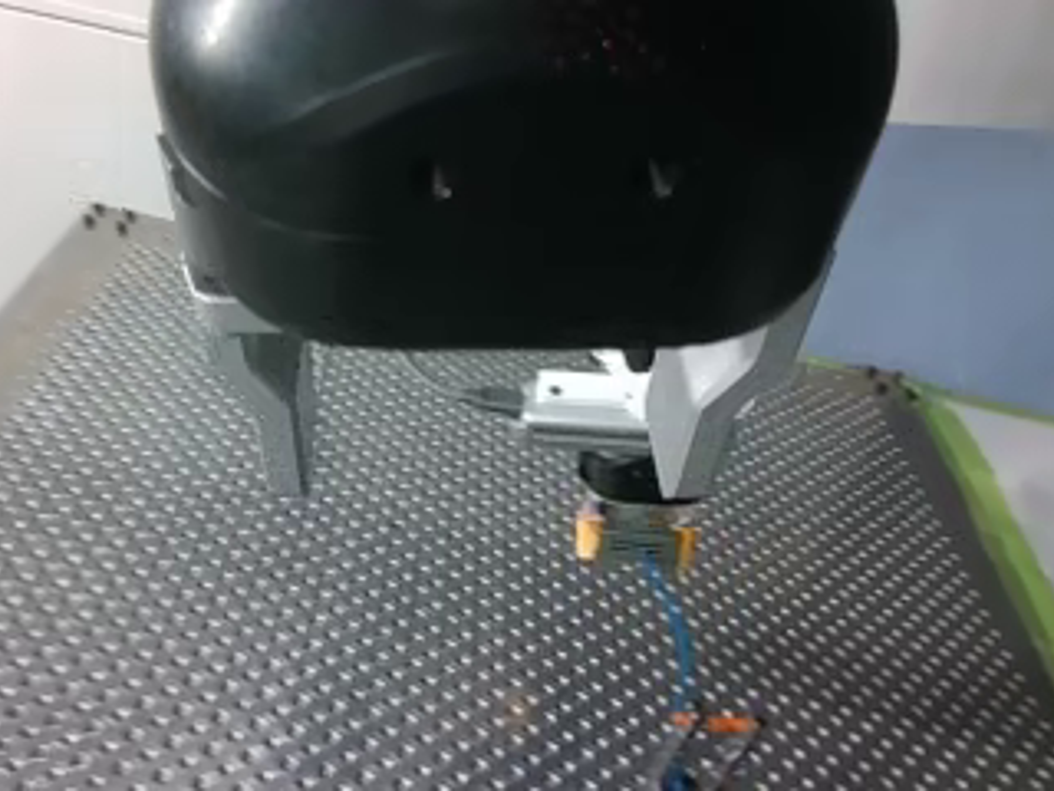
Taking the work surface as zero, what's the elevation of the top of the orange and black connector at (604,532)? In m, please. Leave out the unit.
0.113

